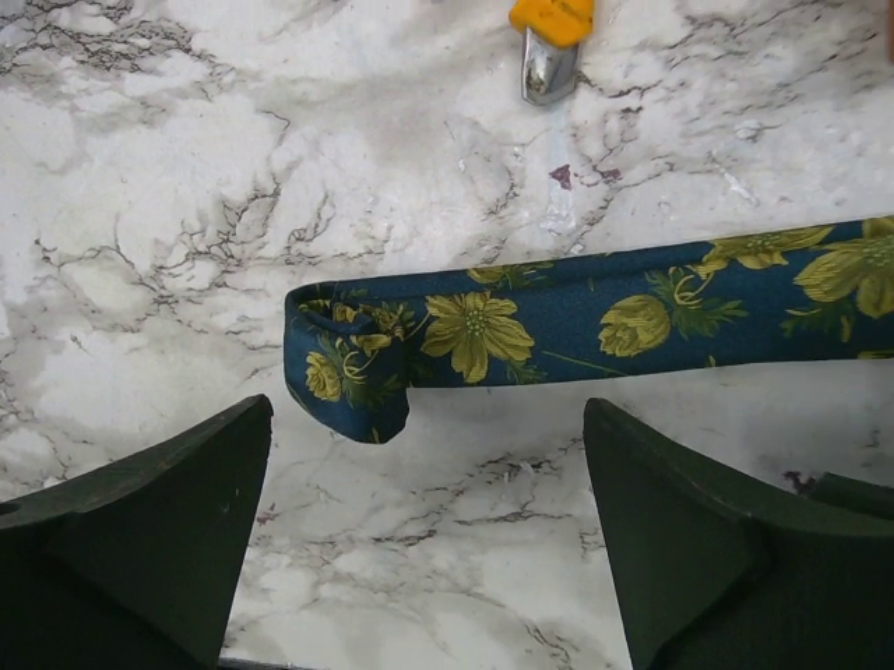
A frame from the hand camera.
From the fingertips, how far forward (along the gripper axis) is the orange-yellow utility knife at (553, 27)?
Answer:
Around 11.3 centimetres
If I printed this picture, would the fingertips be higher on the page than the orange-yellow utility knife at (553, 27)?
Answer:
No
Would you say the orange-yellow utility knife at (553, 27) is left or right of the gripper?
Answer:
Right
